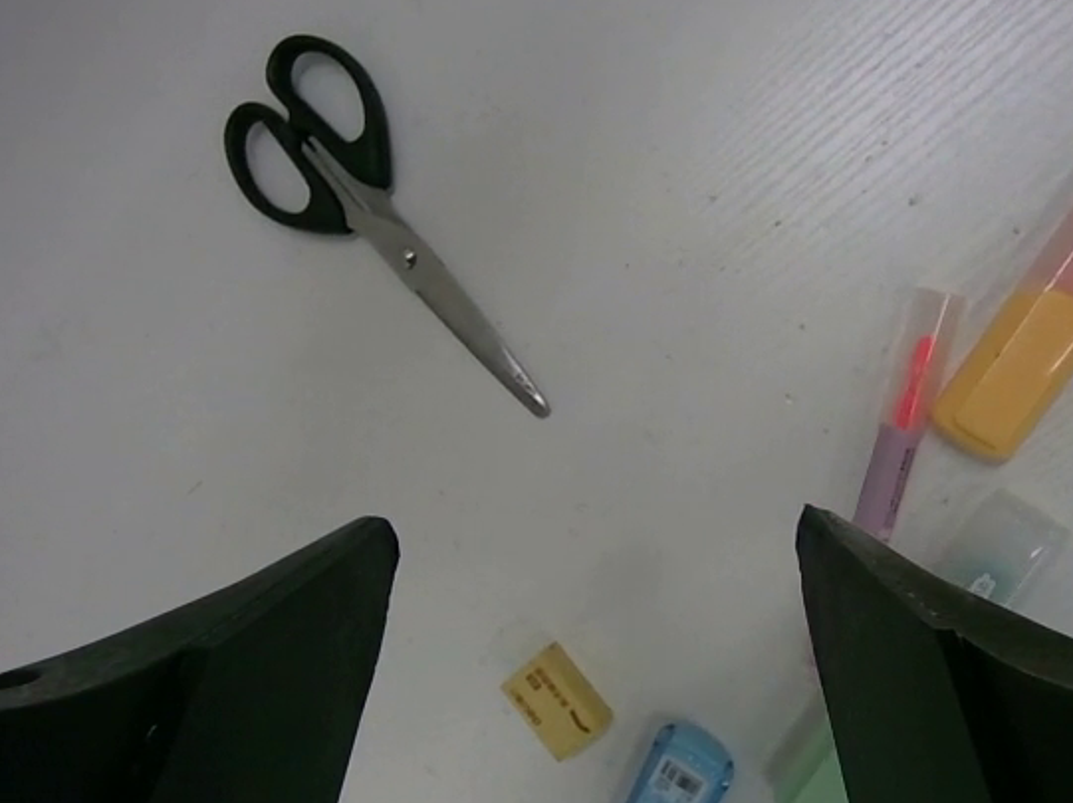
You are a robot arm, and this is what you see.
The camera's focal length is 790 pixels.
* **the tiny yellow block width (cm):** 3.3
